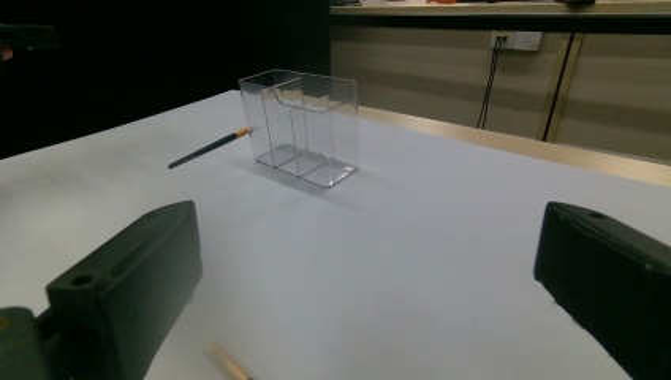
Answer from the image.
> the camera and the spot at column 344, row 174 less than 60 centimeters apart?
yep
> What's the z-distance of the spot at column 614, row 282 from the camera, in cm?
6.3 centimeters
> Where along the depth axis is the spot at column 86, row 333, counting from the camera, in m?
0.055 meters
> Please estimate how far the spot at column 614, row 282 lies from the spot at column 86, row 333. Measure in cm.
9.2 centimeters
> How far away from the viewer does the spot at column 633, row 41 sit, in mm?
1135 millimeters
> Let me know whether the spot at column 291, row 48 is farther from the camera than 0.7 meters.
yep
